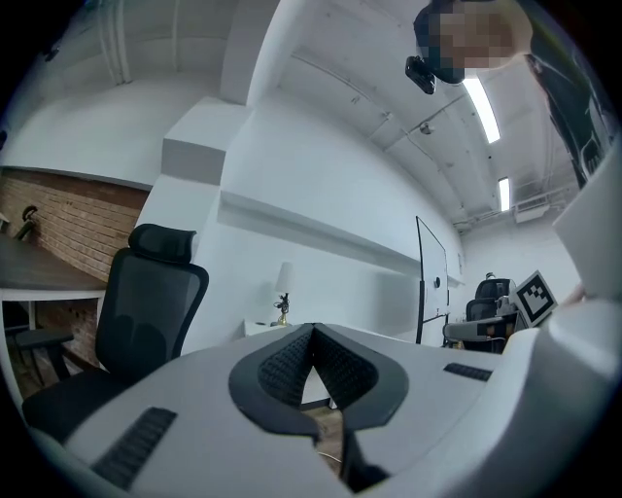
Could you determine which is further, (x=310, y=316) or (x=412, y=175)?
(x=412, y=175)

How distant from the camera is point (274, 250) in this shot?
0.999 meters

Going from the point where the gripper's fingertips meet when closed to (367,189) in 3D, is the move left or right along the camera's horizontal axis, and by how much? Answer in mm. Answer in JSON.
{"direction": "right", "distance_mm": 559}

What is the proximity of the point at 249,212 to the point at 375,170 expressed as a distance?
150.0cm

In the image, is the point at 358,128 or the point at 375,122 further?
the point at 358,128

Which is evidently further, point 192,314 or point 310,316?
point 310,316

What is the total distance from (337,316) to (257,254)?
2.566 feet

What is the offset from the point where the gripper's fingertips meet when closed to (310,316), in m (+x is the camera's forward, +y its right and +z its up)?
(0.899, -0.016, -0.436)

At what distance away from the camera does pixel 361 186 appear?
132.3 centimetres

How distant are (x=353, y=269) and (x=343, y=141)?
1398 millimetres

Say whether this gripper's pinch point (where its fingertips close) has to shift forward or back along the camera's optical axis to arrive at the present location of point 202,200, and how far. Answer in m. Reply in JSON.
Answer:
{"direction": "forward", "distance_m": 0.568}

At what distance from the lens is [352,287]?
1.231 m

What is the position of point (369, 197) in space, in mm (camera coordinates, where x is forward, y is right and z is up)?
(1344, 573, 507)

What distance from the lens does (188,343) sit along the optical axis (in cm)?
61.9

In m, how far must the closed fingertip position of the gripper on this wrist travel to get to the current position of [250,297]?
0.884

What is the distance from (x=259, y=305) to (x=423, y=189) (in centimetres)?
320.7

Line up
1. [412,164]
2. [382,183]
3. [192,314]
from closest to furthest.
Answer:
[192,314] < [382,183] < [412,164]

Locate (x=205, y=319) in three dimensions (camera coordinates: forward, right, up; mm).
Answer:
(711, -629, -417)

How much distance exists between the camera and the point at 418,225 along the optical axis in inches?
43.99

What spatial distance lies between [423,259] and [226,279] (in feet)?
4.778

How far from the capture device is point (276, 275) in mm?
968

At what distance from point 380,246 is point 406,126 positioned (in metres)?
1.709

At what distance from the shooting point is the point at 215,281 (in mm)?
788

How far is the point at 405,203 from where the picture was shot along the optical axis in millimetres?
1709

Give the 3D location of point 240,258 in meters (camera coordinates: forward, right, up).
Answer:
(0.887, -0.456, -0.057)

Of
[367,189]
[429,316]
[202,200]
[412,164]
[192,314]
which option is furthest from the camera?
[412,164]

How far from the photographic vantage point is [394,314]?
55.75 inches
